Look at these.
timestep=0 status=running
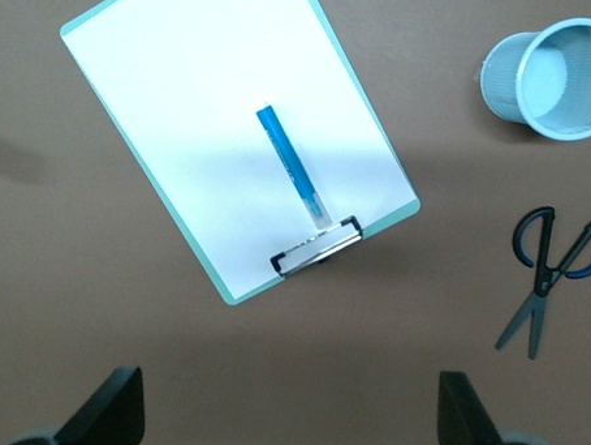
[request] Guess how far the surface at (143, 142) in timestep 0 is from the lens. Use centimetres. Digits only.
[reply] 49.0
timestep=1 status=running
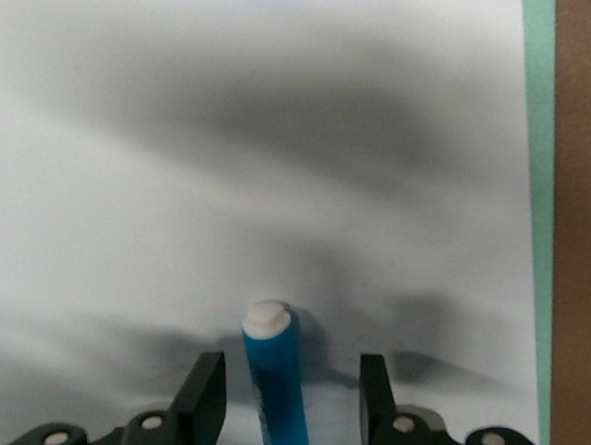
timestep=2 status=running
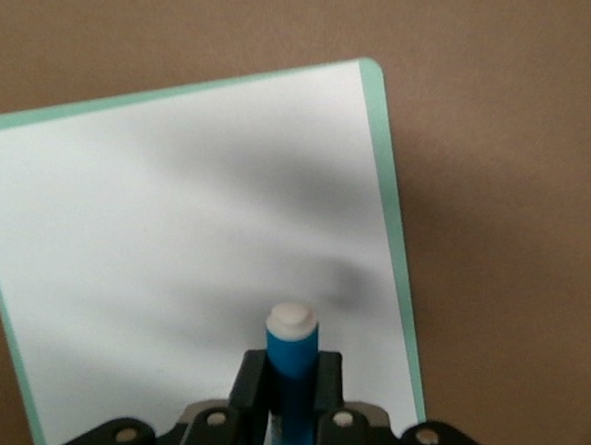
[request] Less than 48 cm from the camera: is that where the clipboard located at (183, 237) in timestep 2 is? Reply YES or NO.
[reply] YES
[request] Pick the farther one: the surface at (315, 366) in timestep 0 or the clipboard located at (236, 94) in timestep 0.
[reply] surface at (315, 366) in timestep 0
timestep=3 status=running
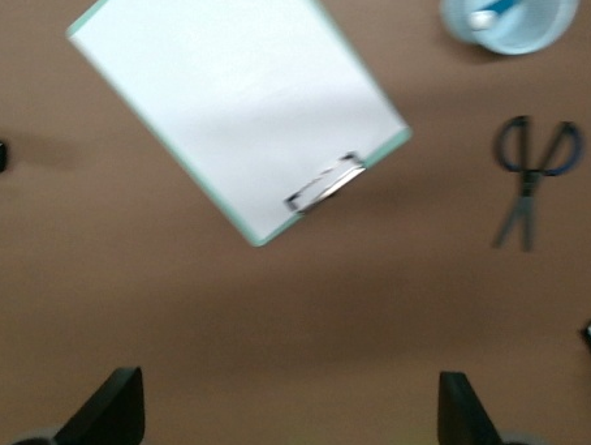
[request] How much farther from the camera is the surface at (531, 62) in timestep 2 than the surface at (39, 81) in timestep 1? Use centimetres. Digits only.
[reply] 9.1
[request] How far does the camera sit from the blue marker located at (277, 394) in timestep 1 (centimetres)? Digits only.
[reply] 16.0
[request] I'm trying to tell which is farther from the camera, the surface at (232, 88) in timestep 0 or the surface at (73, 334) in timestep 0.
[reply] surface at (73, 334) in timestep 0
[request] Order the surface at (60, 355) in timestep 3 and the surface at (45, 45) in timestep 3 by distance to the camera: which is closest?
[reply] surface at (45, 45) in timestep 3
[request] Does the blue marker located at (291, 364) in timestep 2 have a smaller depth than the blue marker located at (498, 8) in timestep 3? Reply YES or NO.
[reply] YES
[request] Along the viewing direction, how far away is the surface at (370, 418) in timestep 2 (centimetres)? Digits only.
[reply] 13.4
